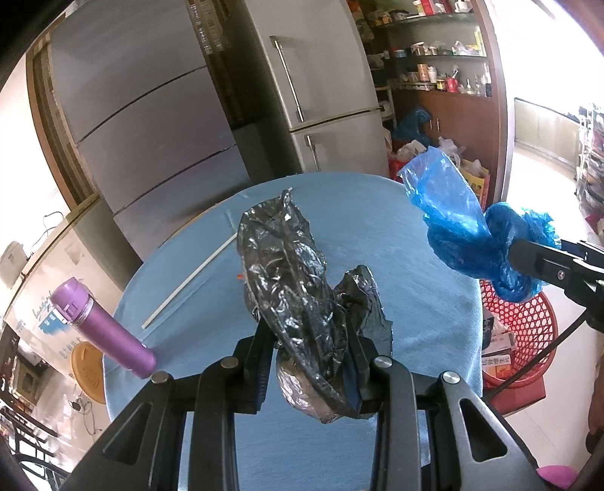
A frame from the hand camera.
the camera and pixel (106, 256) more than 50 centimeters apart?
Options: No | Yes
Yes

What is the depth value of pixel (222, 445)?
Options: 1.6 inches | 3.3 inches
1.6 inches

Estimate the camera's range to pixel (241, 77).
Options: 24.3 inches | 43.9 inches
43.9 inches

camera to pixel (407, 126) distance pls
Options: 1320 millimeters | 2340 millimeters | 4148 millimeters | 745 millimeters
1320 millimeters

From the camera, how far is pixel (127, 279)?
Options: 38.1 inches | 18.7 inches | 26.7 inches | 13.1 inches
38.1 inches

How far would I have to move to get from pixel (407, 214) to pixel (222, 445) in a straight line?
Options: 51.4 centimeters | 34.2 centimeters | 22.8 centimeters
51.4 centimeters

